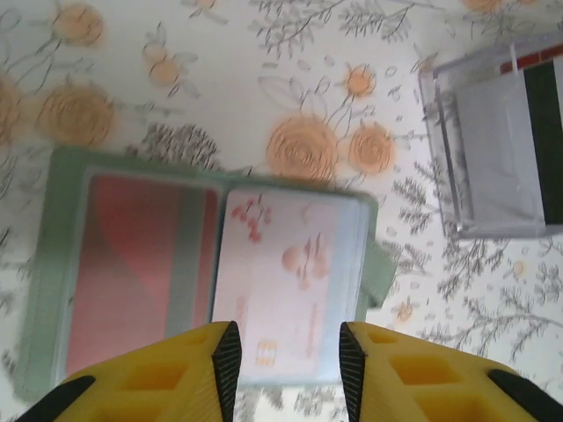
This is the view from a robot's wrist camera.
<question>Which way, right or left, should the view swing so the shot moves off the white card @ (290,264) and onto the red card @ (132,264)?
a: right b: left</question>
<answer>b: left</answer>
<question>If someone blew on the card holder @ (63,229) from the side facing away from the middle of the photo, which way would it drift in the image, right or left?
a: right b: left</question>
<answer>a: right</answer>
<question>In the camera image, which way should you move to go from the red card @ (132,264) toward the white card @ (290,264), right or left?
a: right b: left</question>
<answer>a: right</answer>
